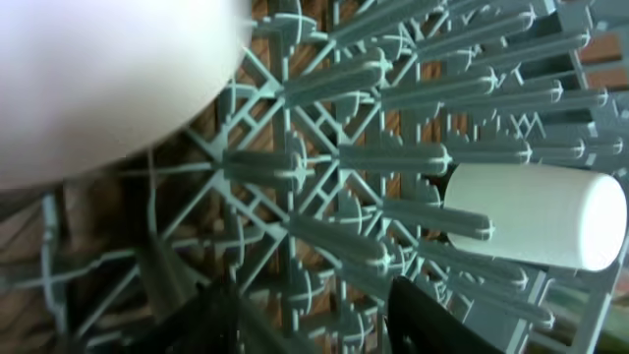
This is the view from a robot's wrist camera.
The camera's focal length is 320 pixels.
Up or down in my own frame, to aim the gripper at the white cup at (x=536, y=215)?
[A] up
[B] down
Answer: [B]
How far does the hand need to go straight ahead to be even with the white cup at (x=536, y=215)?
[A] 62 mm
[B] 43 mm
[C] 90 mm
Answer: [C]
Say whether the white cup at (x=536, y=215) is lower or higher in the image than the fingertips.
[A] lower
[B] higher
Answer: [B]
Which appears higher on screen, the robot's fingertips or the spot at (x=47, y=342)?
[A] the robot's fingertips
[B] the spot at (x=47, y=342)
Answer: [A]
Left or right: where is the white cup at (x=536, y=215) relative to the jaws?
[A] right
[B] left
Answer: [A]
